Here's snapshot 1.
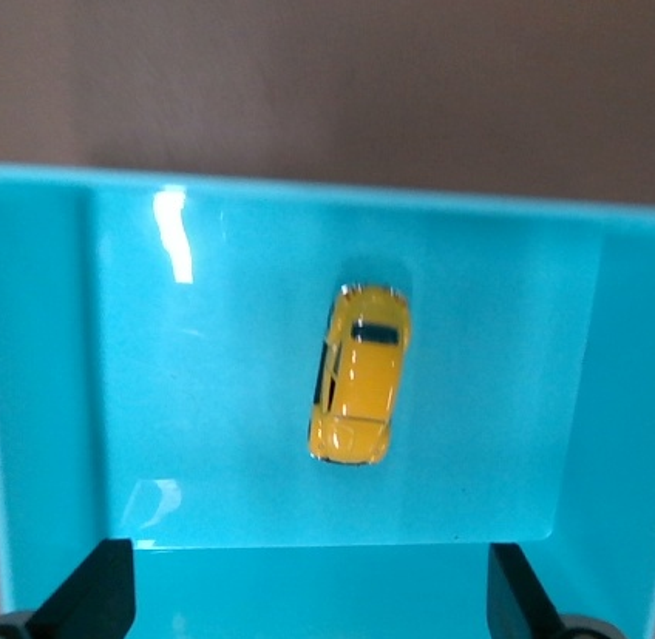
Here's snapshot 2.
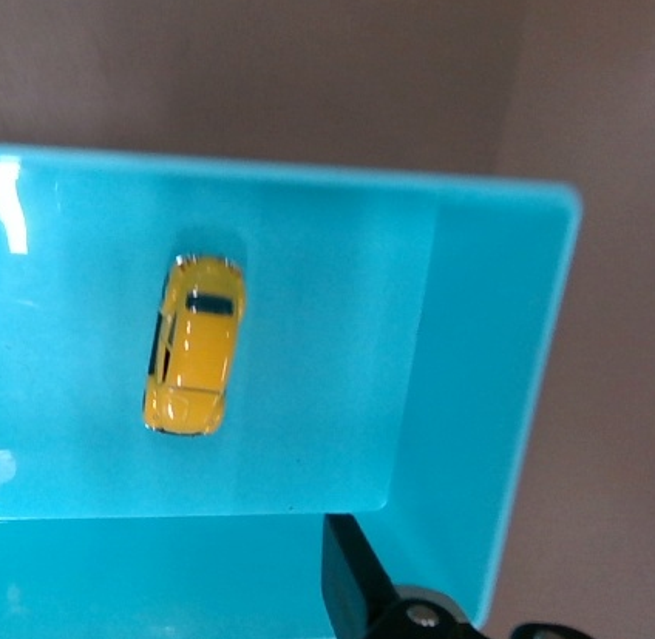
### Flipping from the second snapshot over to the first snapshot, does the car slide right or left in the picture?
right

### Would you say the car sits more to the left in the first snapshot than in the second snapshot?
no

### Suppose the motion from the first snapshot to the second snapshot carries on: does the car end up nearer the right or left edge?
left

